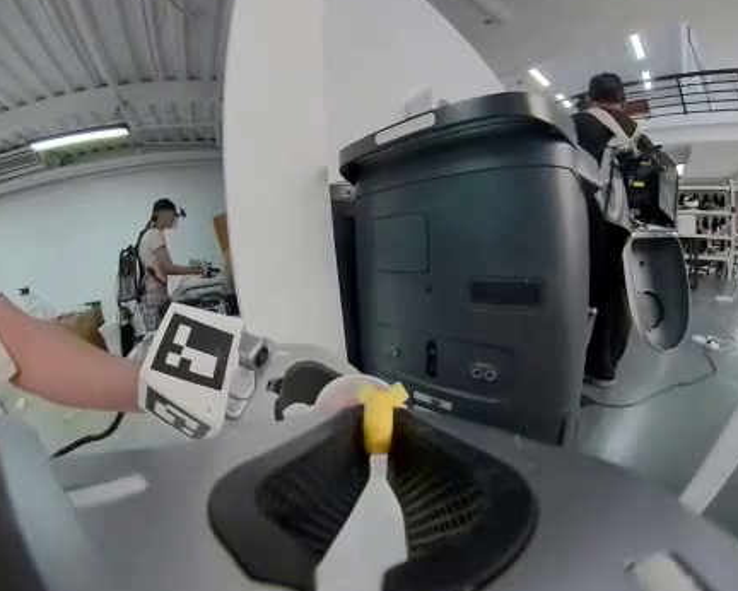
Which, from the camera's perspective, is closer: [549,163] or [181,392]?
[181,392]

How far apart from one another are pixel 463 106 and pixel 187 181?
3.775 m

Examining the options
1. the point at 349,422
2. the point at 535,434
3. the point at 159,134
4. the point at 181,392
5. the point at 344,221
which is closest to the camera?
the point at 349,422

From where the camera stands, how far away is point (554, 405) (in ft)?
1.323

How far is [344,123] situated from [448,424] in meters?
1.695

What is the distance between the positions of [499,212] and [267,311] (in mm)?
511

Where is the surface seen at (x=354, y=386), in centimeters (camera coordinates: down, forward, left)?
(8.6, 23.7, 1.4)

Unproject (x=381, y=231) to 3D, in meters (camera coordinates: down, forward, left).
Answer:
(-0.143, 0.560, -0.028)

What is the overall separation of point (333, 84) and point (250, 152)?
126.0 centimetres

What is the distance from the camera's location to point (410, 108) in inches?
64.31

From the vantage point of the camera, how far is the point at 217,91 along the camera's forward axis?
6.449ft

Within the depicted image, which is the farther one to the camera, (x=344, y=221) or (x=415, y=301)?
(x=344, y=221)

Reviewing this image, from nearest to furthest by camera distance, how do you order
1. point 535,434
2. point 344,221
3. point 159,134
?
1. point 535,434
2. point 344,221
3. point 159,134

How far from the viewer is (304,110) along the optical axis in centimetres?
52.1

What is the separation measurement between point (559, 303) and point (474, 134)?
31.7 centimetres

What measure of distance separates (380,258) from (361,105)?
1408mm

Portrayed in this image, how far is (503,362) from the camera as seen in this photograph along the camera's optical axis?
0.432m

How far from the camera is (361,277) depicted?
0.661 meters

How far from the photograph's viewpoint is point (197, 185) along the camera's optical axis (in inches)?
114.60

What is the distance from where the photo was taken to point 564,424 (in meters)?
0.412

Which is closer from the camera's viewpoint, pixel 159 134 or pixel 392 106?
pixel 392 106

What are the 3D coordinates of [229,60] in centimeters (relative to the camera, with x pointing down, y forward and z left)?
(-51.4, 40.5, 32.0)

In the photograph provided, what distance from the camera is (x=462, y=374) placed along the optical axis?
49.0 centimetres
